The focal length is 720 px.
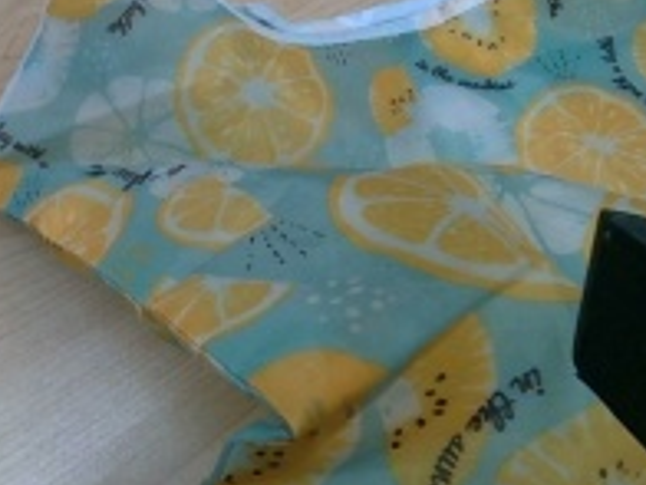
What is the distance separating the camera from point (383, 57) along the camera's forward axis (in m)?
0.268

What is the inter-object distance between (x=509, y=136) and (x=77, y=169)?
0.490 feet

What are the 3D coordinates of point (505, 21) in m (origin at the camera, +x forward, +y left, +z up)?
(0.283, -0.067, 0.083)

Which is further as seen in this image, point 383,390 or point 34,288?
point 34,288

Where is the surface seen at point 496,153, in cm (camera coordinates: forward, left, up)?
(26.2, -5.8, 3.1)

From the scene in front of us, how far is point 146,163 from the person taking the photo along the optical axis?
0.224 meters

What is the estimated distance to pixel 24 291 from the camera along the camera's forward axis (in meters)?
0.216

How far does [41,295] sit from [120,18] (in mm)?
93

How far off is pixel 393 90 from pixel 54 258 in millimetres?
133

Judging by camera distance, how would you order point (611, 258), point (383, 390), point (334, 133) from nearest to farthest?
point (611, 258) → point (383, 390) → point (334, 133)

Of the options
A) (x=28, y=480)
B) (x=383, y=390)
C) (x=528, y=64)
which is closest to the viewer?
(x=383, y=390)

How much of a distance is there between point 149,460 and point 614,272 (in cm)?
15.2

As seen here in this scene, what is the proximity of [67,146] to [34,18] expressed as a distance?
0.065 m

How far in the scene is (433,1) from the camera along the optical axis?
0.922ft

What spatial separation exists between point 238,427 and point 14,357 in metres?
0.072

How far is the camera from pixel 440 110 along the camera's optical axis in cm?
26.4

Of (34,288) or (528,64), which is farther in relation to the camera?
(528,64)

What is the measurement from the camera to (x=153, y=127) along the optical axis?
22.8cm

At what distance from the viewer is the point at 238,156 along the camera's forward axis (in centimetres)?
23.8

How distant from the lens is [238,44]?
0.772ft

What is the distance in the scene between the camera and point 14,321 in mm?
213

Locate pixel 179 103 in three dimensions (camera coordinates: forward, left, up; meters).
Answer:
(0.228, 0.047, 0.045)

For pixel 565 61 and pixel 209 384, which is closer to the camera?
pixel 209 384
